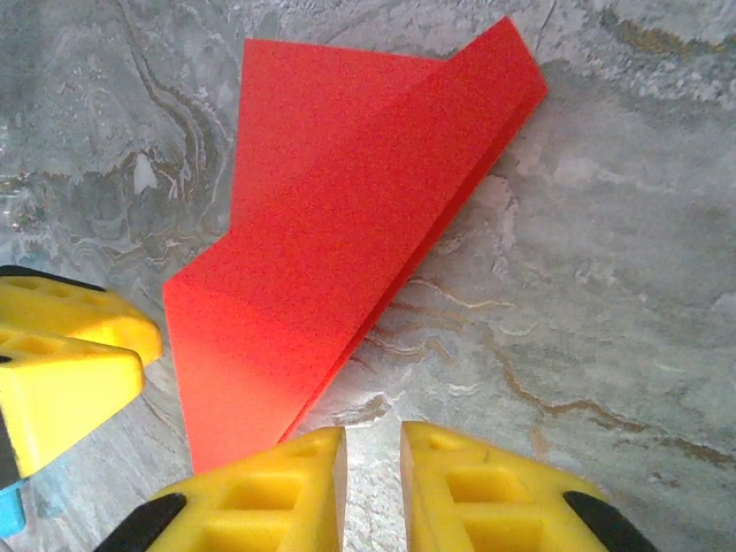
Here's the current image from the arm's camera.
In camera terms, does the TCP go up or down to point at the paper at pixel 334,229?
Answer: Up.
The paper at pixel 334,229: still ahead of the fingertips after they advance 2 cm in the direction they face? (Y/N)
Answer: Y.
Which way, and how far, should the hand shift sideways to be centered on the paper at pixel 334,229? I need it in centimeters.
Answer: 0.9 cm left.
